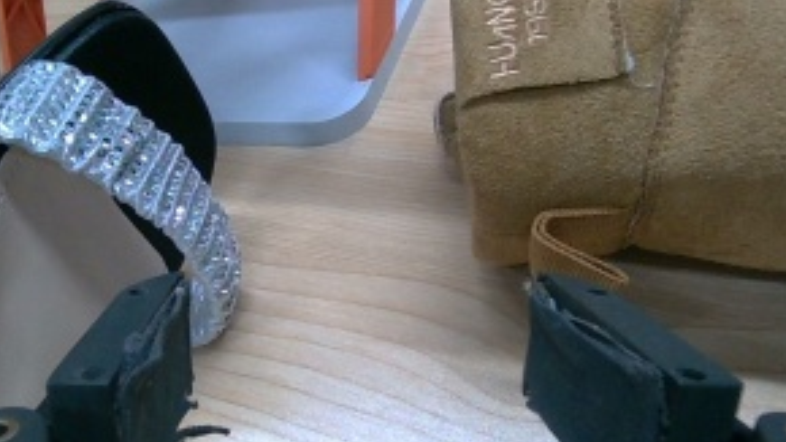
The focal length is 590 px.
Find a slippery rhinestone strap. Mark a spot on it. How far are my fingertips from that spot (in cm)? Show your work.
Where the fingertips would meet: at (353, 312), depth ≈ 11.2 cm
Slippery rhinestone strap: at (55, 112), depth ≈ 15.4 cm
Ahead = object depth - fingertip depth = 15.4 - 11.2 = 4.2 cm
Right of the fingertips ≈ -7.5 cm
Down from the fingertips ≈ -5.0 cm
Total distance = √(ahead² + right² + down²) = √(4.2² + (-7.5)² + (-5.0)²) = 9.9 cm
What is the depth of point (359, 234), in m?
0.22
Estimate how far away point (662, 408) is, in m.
0.07
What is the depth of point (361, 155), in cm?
25.2
